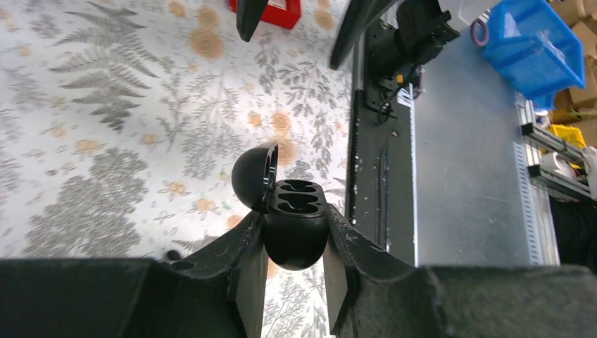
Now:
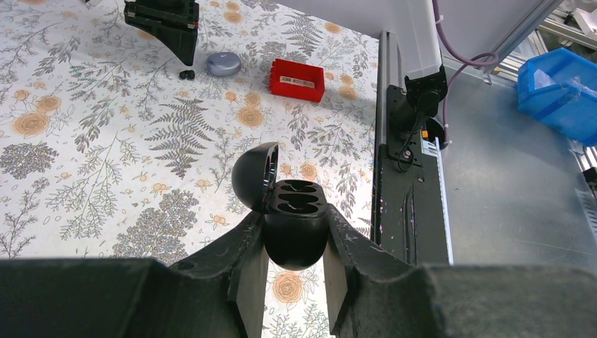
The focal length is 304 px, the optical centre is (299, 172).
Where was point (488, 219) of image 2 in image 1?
[448, 174]
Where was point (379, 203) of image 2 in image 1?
[354, 161]
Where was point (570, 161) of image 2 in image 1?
[513, 114]
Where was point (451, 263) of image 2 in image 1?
[415, 221]
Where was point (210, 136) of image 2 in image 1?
[153, 71]
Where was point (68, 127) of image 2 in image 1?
out of view
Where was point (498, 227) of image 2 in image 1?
[454, 182]
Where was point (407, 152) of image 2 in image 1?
[387, 103]
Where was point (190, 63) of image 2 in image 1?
out of view
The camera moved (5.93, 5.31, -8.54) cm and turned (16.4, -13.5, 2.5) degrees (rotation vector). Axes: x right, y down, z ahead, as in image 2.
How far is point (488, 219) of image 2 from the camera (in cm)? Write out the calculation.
In image 1: (448, 174)
Lens distortion: small
Corrected for the turn = (448, 174) rotated by (-16.4, 13.5, -2.5) degrees = (563, 262)
Shift in x = 563 − 488 = 75 px
Pixels from centre = 563 − 299 = 264 px
Depth = (focal length × move right − pixels from centre × move ahead) / shift = (304 × 5.93 − 264 × (-8.54)) / 75 = (1802.72 − (-2254.56)) / 75 = 4057.28 / 75 = 54.1 cm
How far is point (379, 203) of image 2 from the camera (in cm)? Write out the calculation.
In image 1: (354, 161)
Lens distortion: small
Corrected for the turn = (354, 161) rotated by (-16.4, 13.5, -2.5) degrees = (438, 248)
Shift in x = 438 − 379 = 59 px
Pixels from centre = 438 − 299 = 139 px
Depth = (focal length × move right − pixels from centre × move ahead) / shift = (304 × 5.93 − 139 × (-8.54)) / 59 = (1802.72 − (-1187.06)) / 59 = 2989.78 / 59 = 50.7 cm
